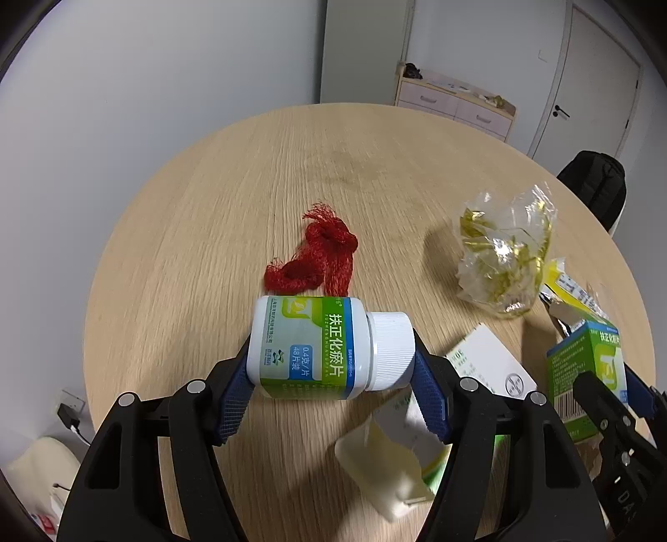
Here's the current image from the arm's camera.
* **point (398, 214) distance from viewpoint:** 22.2 centimeters.
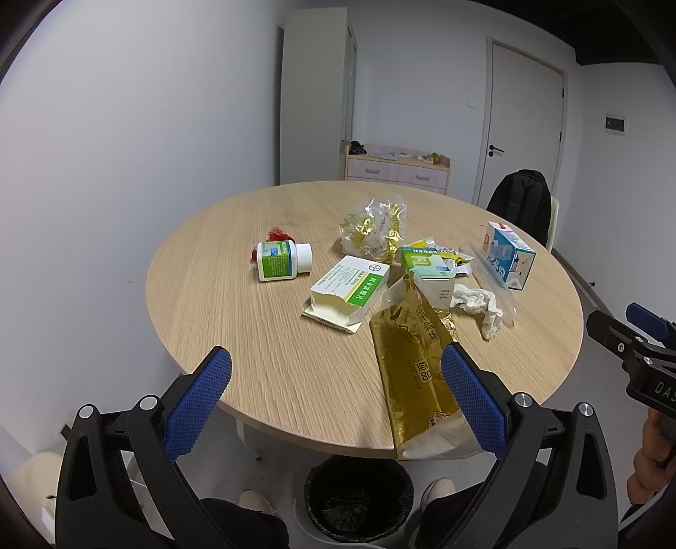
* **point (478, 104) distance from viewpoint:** 168.0 centimeters.
